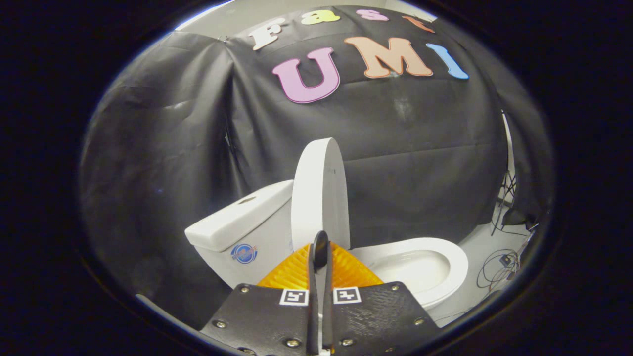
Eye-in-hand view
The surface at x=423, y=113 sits 48 centimetres from the camera.
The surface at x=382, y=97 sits 50 centimetres from the camera.
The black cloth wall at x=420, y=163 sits 53 centimetres from the camera.
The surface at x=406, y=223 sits 60 centimetres from the camera.
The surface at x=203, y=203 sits 47 centimetres from the camera.
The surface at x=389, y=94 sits 49 centimetres from the camera.
